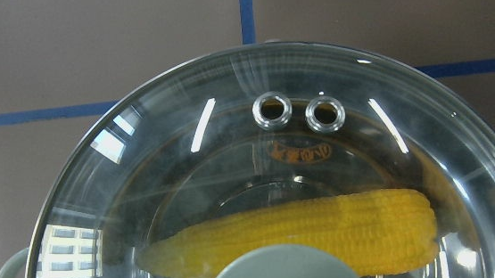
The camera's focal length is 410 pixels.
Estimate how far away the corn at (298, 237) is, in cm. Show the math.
Physical size ≈ 16.9 cm
Edges: (146, 249), (435, 228)
Size in pixels = sqrt((435 - 146)^2 + (249 - 228)^2) = 290 px
Depth = focal length * physical size / size in pixels = 410 * 16.9 / 290 = 23.9 cm
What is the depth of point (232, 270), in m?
0.16
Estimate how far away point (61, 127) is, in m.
0.34
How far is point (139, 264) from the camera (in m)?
0.25
